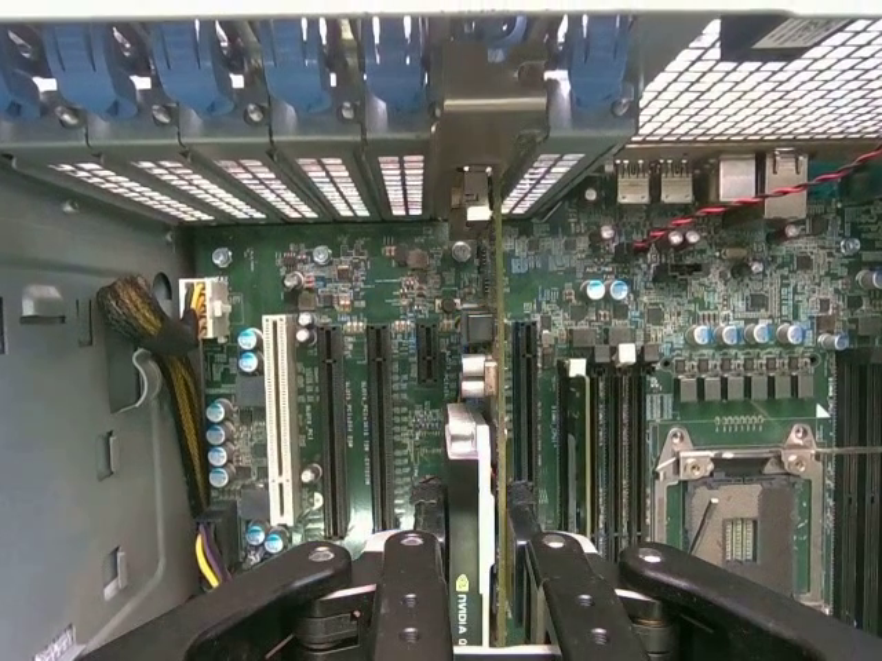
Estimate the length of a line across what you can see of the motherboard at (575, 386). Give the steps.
Real span ≈ 28.5 cm
Edge pixels: (202, 365), (858, 403)
Apparent span = √((858 − 202)² + (403 − 365)²) = 657 px
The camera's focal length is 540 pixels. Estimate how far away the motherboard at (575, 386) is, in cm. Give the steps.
Depth = focal length × real span / apparent span = 540 × 28.5 / 657 = 23.4 cm
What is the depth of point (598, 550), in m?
0.235
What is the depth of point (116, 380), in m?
0.176
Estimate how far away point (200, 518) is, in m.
0.211
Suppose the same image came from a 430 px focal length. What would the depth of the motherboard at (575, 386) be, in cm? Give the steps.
Depth = focal length × real span / apparent span = 430 × 28.5 / 657 = 18.7 cm
